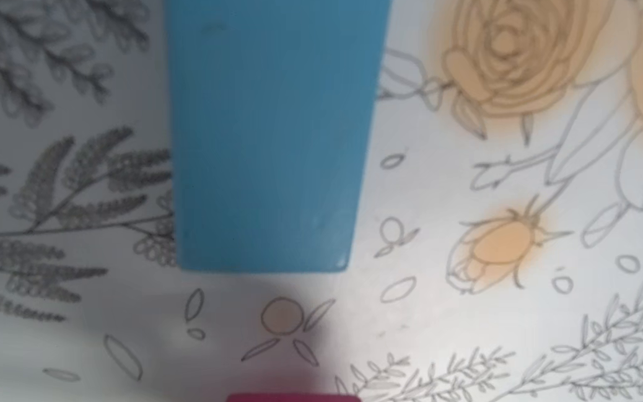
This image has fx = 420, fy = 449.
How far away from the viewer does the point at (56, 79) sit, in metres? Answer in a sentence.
The distance between the lens and the point at (56, 79) is 0.063 m.
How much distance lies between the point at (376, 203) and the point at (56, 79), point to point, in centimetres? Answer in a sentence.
Measured point to point, the point at (376, 203) and the point at (56, 79) are 5.7 cm apart.
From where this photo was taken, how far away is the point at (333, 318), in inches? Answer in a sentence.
The point at (333, 318) is at a depth of 3.5 in.
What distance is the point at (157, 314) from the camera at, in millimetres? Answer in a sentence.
The point at (157, 314) lies at roughly 81 mm from the camera.
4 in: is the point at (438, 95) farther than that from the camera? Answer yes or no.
No.
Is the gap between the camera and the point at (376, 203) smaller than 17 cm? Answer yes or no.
Yes.
